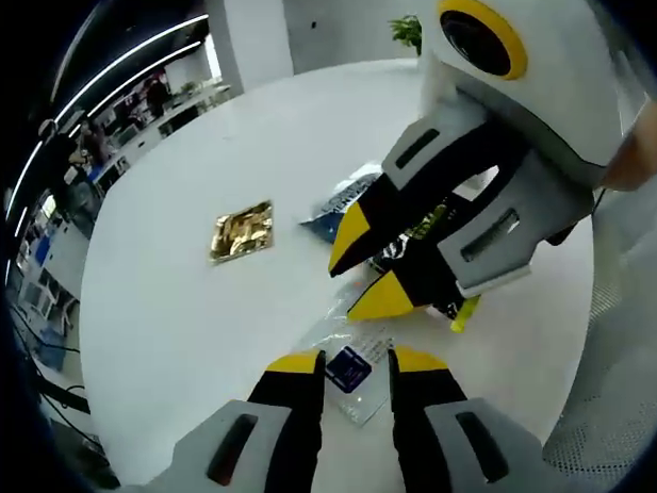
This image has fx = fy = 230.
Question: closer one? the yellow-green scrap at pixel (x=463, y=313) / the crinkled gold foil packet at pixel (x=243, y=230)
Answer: The yellow-green scrap is closer to the camera.

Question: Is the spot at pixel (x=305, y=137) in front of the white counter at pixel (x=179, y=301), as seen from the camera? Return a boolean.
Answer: false

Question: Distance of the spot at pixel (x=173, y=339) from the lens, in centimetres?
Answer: It's about 14.7 centimetres away.

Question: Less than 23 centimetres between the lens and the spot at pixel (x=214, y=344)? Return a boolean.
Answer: true

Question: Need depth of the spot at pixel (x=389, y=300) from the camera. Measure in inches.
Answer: That's 3.9 inches.

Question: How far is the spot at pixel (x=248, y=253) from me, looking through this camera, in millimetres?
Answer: 187 millimetres, roughly.

